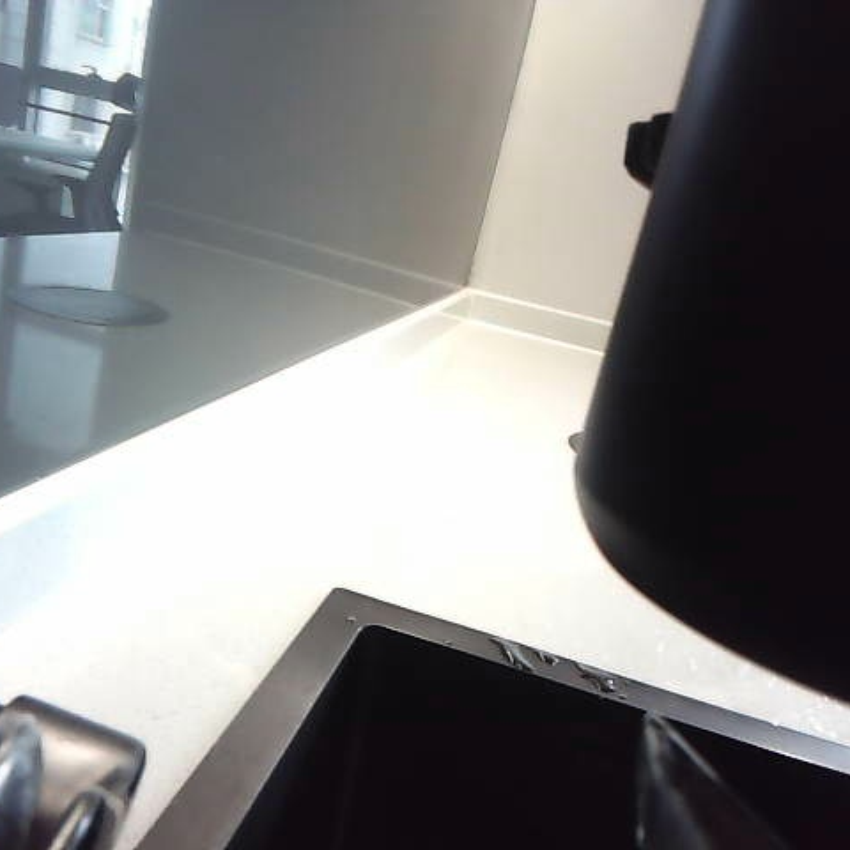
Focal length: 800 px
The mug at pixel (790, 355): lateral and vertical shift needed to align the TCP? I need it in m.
0.051 metres to the right, 0.042 metres up.
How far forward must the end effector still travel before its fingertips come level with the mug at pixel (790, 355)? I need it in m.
About 0.019 metres.
